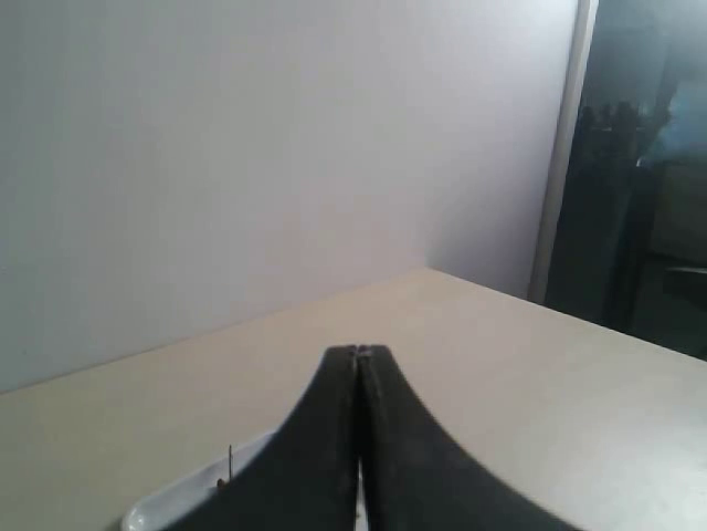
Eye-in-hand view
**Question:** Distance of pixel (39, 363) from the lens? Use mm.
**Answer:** That's 660 millimetres.

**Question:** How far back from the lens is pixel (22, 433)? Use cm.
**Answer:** It's 57.1 centimetres away.

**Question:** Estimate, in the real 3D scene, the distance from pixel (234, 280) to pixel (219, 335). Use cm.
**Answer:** It's about 8.6 centimetres.

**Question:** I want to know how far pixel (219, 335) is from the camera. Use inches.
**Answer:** It's 31.8 inches away.

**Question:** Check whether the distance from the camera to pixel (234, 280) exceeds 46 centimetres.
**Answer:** yep

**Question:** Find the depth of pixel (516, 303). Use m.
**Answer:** Around 1.004 metres.

